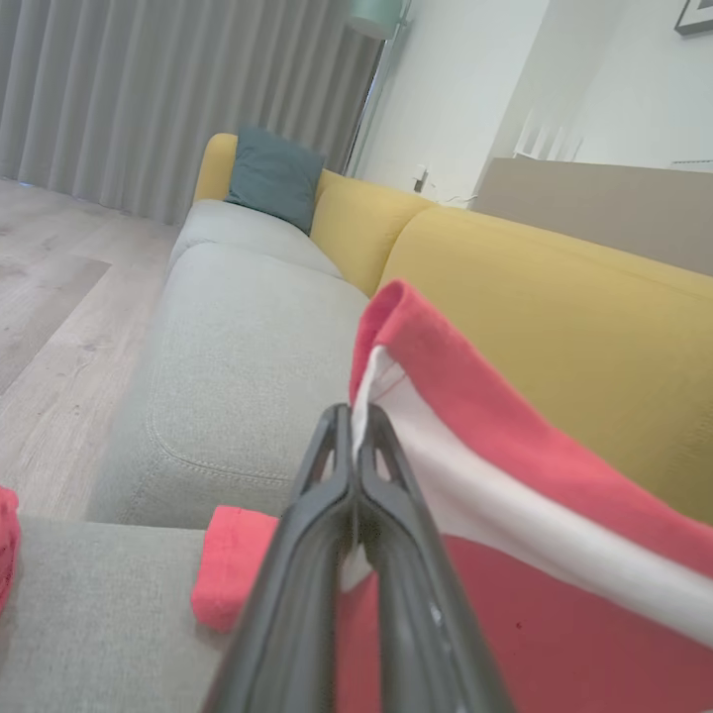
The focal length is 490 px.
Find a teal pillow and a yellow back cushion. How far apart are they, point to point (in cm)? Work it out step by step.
Teal pillow: pixel (274, 179), depth ≈ 246.8 cm
Yellow back cushion: pixel (688, 374), depth ≈ 58.0 cm
Offset across the image ≈ 128.9 cm
Depth offset = 246.8 - 58.0 = 188.8 cm
Distance = √(offset across the image² + depth offset²) = √(128.9² + 188.8²) = 228.6 cm
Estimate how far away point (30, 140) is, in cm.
290.6
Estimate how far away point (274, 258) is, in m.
1.402
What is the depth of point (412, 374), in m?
0.110
